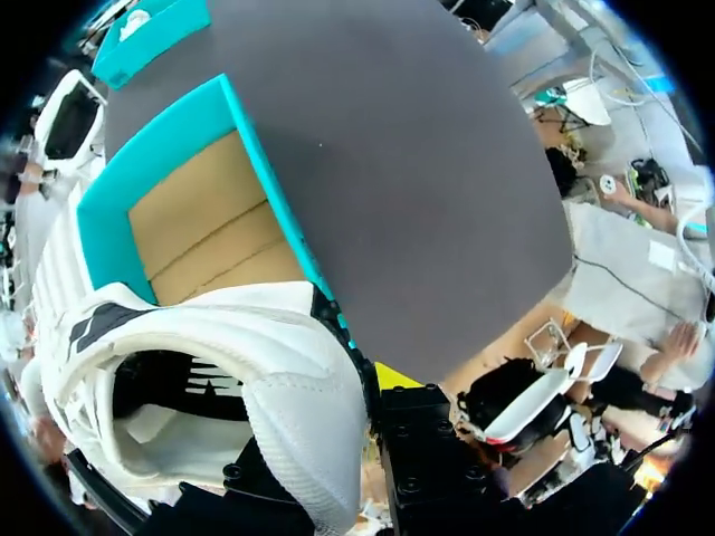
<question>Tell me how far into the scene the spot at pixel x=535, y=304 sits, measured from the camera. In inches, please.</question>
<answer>Around 18 in</answer>
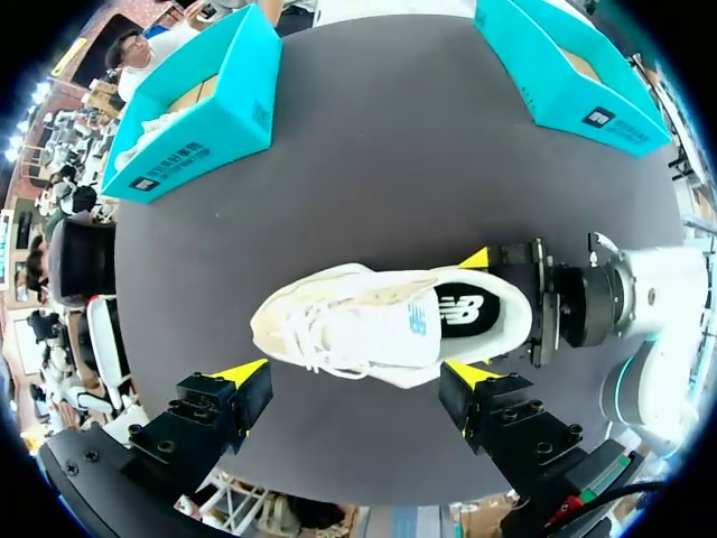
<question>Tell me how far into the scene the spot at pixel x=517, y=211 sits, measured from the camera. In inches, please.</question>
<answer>Around 10 in</answer>
